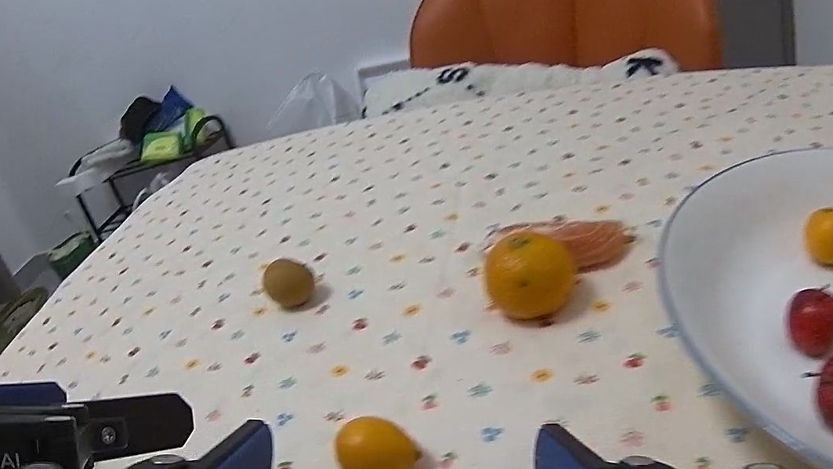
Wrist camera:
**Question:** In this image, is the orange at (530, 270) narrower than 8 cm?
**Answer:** Yes

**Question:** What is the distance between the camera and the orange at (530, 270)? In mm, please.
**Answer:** 236 mm

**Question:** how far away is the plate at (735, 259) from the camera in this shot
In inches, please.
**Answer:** 9 in

